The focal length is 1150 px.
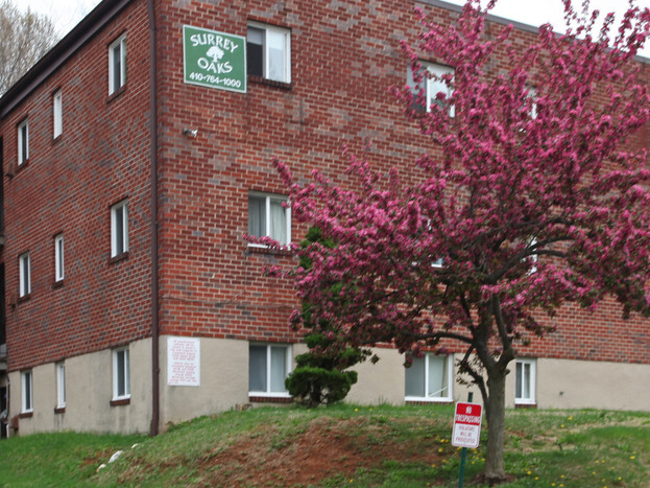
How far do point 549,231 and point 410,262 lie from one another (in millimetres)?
1664

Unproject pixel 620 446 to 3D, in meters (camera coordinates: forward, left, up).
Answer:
(14.16, -3.58, -2.46)

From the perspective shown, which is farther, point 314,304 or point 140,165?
point 140,165

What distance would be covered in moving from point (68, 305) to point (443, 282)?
12.5 meters

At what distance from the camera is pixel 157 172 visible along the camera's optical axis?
19609 mm

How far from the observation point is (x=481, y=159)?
12.3 metres

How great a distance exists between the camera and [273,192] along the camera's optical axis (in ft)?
68.0

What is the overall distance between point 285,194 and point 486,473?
903cm

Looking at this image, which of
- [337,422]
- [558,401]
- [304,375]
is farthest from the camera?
[558,401]

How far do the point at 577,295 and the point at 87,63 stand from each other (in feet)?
45.4

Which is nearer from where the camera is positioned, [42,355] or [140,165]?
[140,165]

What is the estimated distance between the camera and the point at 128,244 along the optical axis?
2070cm

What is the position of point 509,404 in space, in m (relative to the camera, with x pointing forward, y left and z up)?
(23.49, -3.73, -3.25)

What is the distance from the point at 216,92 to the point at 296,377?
532 cm

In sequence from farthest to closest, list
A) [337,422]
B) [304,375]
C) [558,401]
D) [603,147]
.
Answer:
[558,401] > [304,375] > [337,422] > [603,147]

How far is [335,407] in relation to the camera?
18212 millimetres

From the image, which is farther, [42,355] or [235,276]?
[42,355]

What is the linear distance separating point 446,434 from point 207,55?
842 centimetres

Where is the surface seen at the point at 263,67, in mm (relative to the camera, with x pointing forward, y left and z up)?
(21015, 1133, 3241)

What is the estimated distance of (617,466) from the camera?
1337 centimetres

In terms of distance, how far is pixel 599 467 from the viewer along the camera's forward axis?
13322 mm

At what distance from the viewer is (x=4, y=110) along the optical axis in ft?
90.6

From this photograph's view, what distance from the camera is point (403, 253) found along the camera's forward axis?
486 inches
